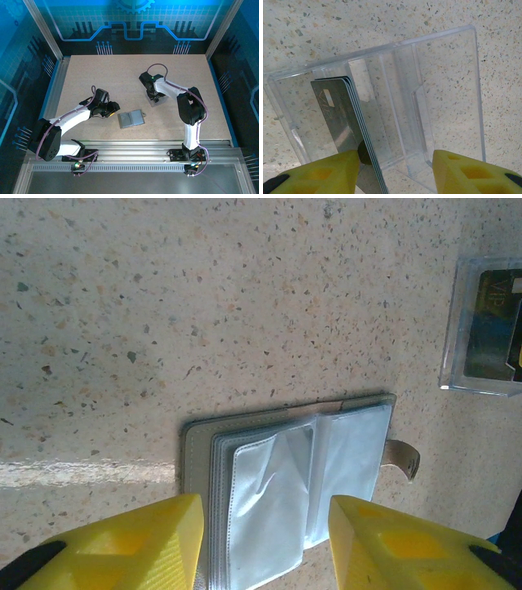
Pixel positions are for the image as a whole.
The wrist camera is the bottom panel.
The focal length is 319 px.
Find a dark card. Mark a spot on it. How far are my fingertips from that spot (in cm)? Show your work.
Where the fingertips would meet: pixel (265, 510), depth ≈ 9.3 cm
Dark card: pixel (497, 321), depth ≈ 24.1 cm
Ahead = object depth - fingertip depth = 24.1 - 9.3 = 14.8 cm
Right of the fingertips ≈ 18.1 cm
Down from the fingertips ≈ -9.0 cm
Total distance = √(ahead² + right² + down²) = √(14.8² + 18.1² + (-9.0)²) = 25.1 cm
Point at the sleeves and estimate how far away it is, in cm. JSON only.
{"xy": [265, 525], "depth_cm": 17.0}
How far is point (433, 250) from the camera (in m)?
0.214
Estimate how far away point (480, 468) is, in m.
0.410
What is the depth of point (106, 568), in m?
0.056
